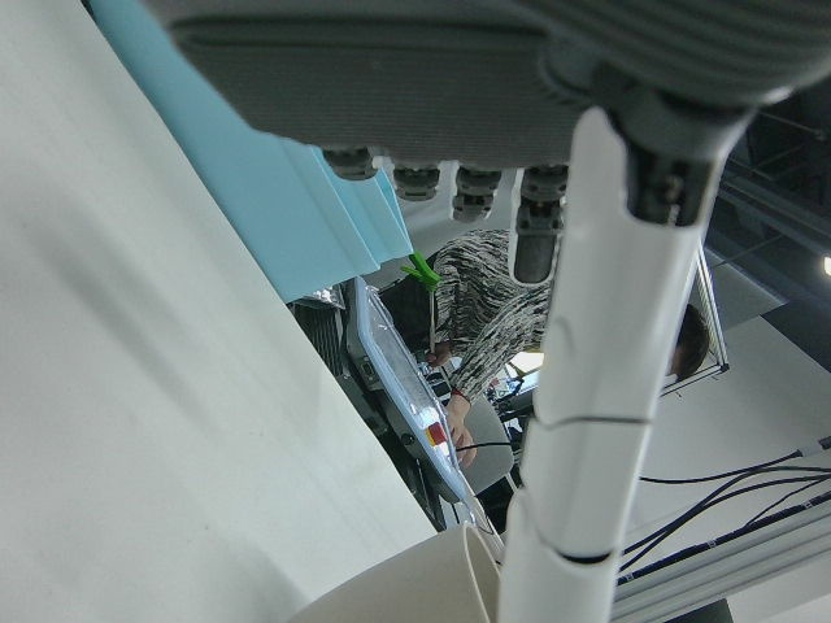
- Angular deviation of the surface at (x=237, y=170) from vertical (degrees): 2
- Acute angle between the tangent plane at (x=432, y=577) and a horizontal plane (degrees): 88
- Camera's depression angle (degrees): 7
